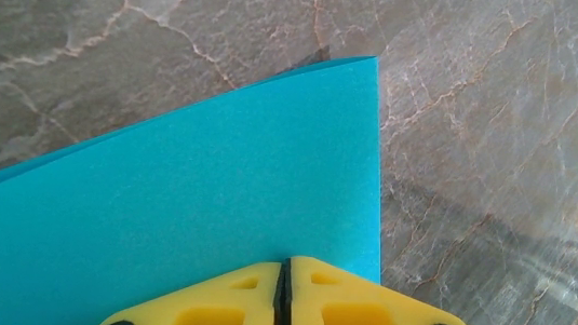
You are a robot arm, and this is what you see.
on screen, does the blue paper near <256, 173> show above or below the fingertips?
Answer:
above
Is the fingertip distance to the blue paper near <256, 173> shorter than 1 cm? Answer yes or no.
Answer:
no
